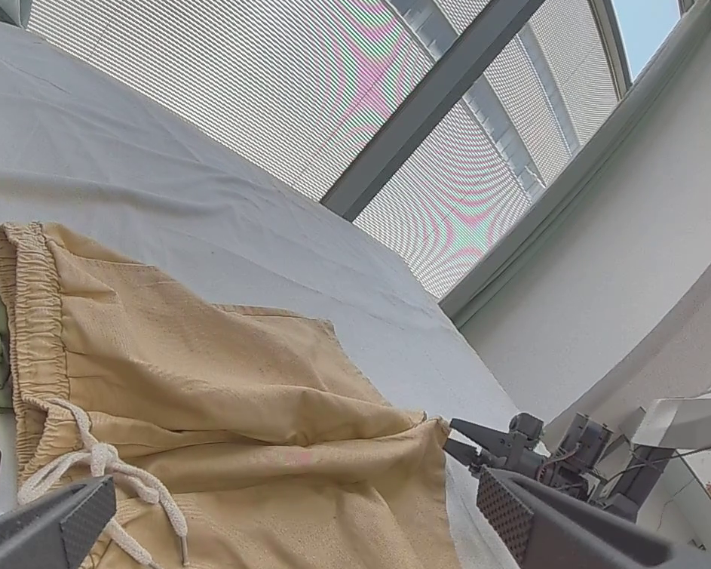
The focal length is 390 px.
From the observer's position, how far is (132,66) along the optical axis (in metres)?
0.912

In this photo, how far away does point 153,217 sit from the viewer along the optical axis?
1.498 ft

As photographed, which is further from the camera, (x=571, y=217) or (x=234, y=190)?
(x=571, y=217)

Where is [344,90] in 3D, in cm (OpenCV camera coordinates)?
(-2.2, -69.2, 132.0)

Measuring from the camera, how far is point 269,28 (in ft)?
3.425

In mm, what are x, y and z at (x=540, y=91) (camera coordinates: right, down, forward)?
(884, -880, 1656)

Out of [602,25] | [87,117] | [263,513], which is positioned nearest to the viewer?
[263,513]

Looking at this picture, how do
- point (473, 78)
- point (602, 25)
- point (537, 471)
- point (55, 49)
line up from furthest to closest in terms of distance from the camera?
point (602, 25)
point (473, 78)
point (55, 49)
point (537, 471)

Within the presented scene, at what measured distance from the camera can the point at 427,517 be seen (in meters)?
0.411

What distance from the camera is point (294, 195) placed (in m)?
1.203

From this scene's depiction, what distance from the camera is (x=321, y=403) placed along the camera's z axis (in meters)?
0.333

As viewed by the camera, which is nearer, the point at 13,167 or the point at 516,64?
the point at 13,167

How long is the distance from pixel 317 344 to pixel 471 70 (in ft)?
4.347

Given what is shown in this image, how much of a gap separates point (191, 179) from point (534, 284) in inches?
76.06

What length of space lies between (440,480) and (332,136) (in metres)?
1.266

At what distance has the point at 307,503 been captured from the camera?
28.9 centimetres

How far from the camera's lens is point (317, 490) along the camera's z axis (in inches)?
12.07

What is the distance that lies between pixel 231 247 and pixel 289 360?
0.803 ft

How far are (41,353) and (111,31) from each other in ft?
3.547

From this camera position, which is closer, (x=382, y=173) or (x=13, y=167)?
(x=13, y=167)

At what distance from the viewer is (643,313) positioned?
1.757 metres

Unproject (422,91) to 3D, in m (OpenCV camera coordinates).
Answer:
(0.278, -0.745, 1.442)

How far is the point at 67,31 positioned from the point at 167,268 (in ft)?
3.023
